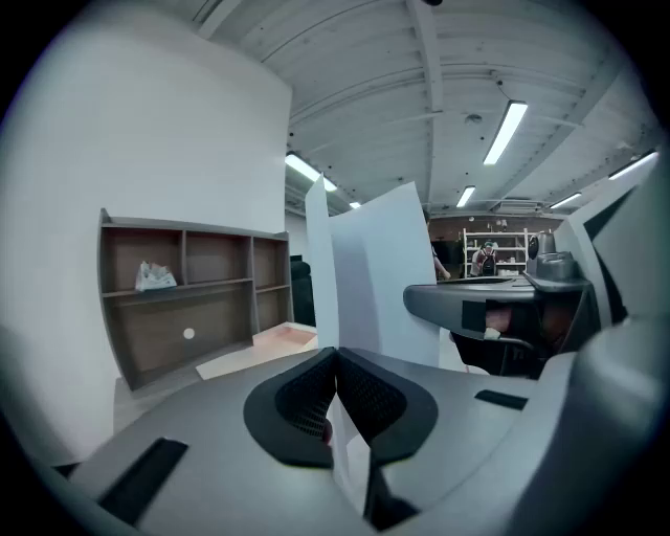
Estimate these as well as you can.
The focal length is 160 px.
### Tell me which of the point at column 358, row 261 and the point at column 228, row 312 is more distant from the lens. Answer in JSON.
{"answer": "point at column 228, row 312"}

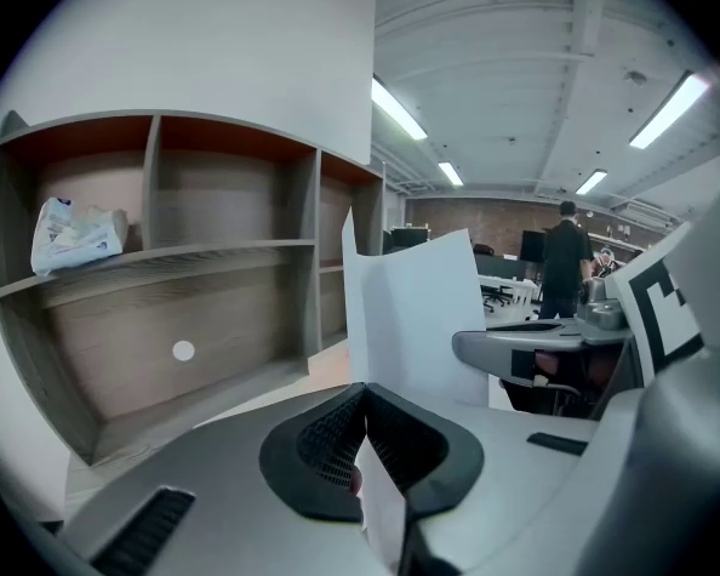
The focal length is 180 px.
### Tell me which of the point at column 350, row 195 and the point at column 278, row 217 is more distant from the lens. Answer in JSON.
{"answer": "point at column 350, row 195"}

